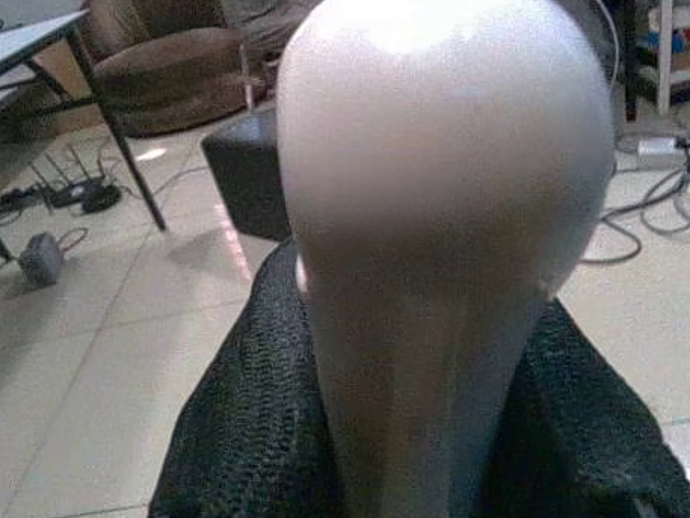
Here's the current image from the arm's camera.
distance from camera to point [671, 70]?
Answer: around 149 centimeters
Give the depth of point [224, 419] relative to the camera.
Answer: around 6 centimeters
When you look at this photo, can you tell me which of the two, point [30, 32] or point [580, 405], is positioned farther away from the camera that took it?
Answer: point [30, 32]
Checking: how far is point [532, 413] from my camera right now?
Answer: around 6 centimeters
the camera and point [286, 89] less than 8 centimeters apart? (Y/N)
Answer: Y
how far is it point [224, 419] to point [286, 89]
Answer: around 3 centimeters
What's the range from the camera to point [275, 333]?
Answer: around 6 centimeters
